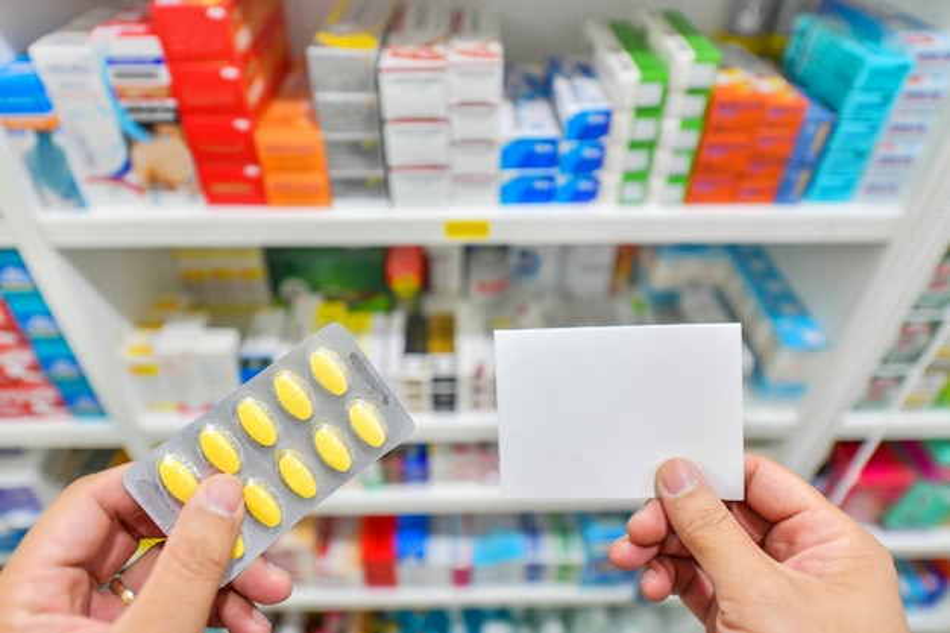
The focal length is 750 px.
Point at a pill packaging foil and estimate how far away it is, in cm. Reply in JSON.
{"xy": [286, 442], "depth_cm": 27.3}
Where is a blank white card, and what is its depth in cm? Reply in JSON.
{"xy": [616, 409], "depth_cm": 28.0}
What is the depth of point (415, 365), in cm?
37.7
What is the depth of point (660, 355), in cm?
27.3
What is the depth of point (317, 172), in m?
0.323
